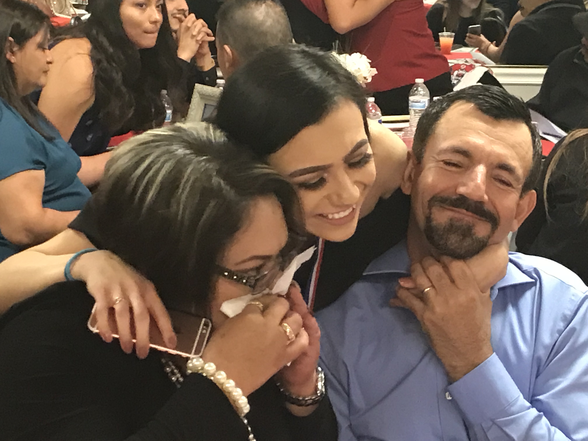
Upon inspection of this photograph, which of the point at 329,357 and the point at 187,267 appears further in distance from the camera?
the point at 329,357

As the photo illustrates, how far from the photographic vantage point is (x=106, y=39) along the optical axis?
8.18 feet

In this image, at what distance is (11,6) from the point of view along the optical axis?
77.8 inches

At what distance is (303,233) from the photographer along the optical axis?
3.72 ft

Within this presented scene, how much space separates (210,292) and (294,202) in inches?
9.5

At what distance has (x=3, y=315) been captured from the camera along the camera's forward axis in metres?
0.96

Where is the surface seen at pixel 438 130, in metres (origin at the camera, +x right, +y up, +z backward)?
(0.38, 0.24, -1.41)

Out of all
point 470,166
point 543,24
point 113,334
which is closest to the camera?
point 113,334

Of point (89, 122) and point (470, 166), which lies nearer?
point (470, 166)

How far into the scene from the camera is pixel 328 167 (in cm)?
117

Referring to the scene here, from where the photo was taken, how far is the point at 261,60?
4.03ft

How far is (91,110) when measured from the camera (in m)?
2.37

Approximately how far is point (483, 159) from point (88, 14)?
2.50m

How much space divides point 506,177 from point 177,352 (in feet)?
2.97

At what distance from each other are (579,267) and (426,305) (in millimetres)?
805

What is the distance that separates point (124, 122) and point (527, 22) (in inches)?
104

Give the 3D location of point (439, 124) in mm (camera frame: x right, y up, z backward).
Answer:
(389, 257, -1419)

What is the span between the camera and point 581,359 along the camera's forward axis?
1.25m

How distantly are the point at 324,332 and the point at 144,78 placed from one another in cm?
212

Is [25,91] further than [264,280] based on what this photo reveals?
Yes

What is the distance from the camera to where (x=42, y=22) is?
2041 mm

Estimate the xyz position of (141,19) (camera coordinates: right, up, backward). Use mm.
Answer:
(-758, 996, -2637)

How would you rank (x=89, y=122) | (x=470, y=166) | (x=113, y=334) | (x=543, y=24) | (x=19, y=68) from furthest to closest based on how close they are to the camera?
(x=543, y=24)
(x=89, y=122)
(x=19, y=68)
(x=470, y=166)
(x=113, y=334)
